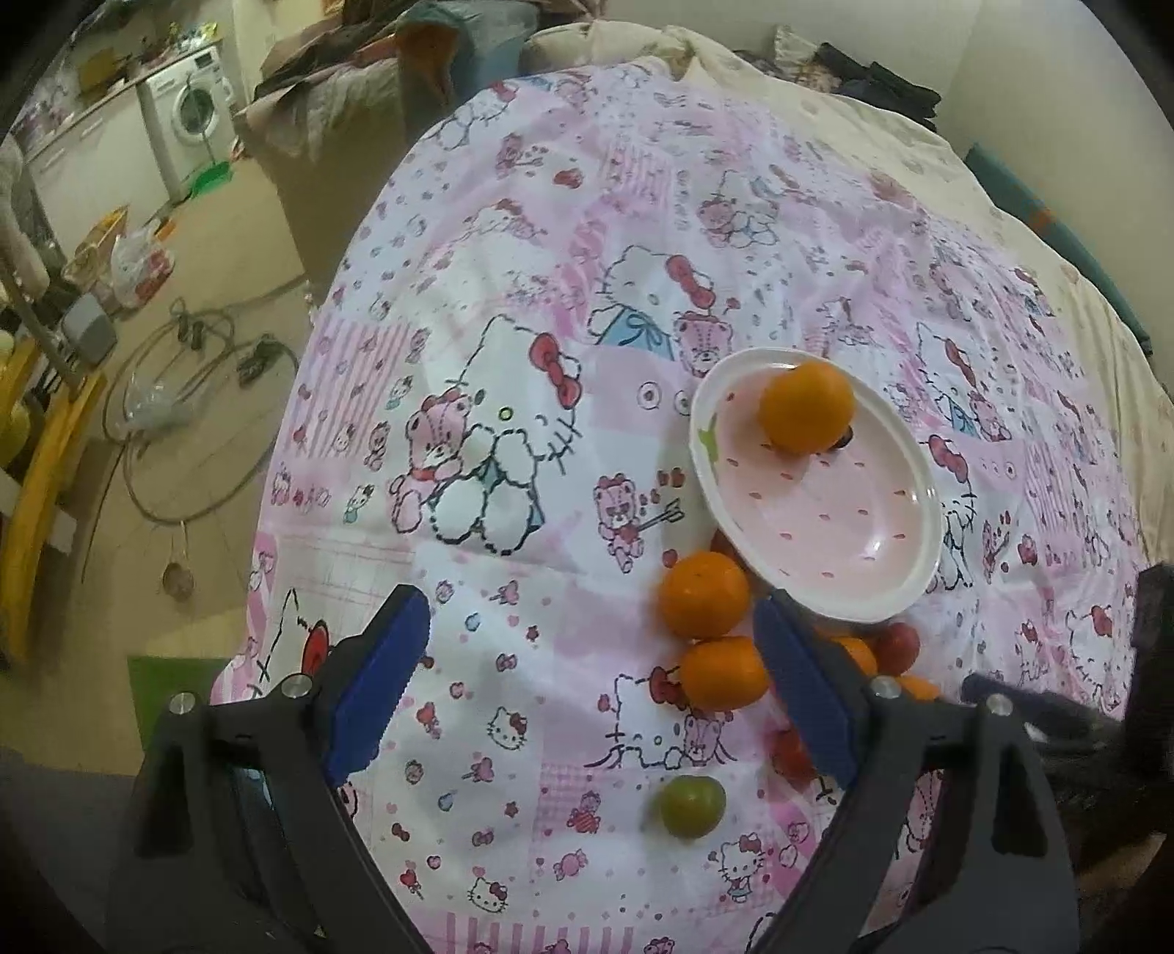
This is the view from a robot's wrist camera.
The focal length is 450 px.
In reality, the orange located at (703, 597) is 4.4 cm wide.
The distance between the lens and the pink Hello Kitty cloth located at (540, 289) is 27.7 cm.
Checking the green lime located at (690, 803) against the red fruit located at (789, 756), the one with less depth is the green lime.
